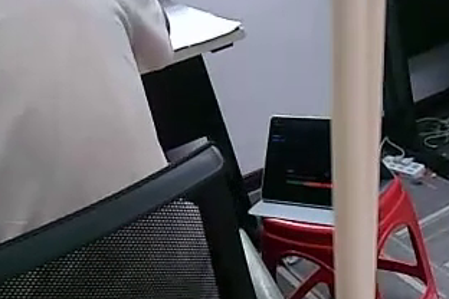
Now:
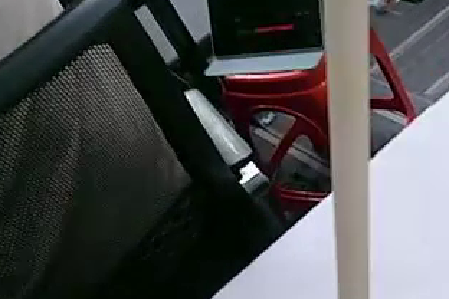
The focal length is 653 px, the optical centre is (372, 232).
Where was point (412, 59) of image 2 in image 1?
[439, 231]
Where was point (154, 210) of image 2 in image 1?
out of view
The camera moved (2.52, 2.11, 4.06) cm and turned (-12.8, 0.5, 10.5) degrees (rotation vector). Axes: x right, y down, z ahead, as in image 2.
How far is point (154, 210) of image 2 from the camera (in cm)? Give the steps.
In image 1: out of view, so can't triangulate
Estimated depth ≈ 64.8 cm
